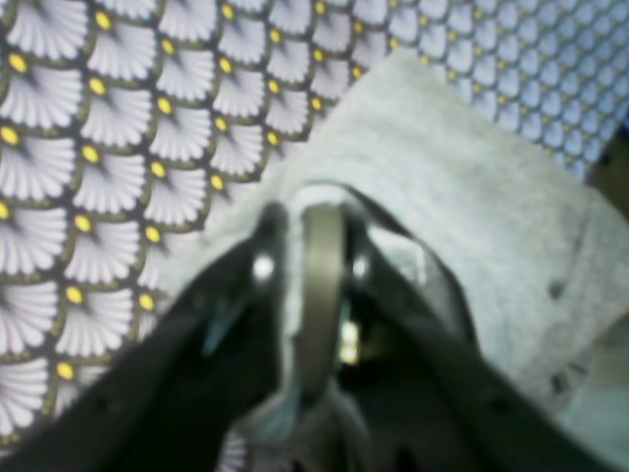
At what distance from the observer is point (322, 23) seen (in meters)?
0.256

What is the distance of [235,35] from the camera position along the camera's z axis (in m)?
0.223

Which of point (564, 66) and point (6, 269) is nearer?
point (6, 269)

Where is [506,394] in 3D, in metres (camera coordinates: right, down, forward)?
(0.029, 0.024, 0.067)

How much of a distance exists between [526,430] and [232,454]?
16.4cm

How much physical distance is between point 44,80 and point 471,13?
0.952ft

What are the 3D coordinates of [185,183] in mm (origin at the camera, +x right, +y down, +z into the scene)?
(-57, -23, 199)

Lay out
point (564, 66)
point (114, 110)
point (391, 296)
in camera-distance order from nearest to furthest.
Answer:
point (391, 296)
point (114, 110)
point (564, 66)

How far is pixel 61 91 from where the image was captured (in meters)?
0.175

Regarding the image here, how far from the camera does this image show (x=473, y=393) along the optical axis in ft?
0.214

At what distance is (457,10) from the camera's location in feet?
1.081

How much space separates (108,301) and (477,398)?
0.495 feet

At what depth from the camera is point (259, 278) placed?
9.5 cm

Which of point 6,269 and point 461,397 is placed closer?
point 461,397

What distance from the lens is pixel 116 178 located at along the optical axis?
18.3 cm

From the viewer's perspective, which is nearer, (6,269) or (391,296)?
(391,296)

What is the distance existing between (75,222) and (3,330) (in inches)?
1.80

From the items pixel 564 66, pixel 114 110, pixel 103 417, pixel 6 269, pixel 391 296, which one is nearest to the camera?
pixel 103 417

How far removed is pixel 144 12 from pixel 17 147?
8.0 cm

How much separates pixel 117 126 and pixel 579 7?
1.456 feet

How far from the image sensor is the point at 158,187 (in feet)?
0.631

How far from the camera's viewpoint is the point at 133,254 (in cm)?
18.2

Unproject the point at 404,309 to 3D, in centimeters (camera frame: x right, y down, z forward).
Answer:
(1.7, 1.4, 8.5)
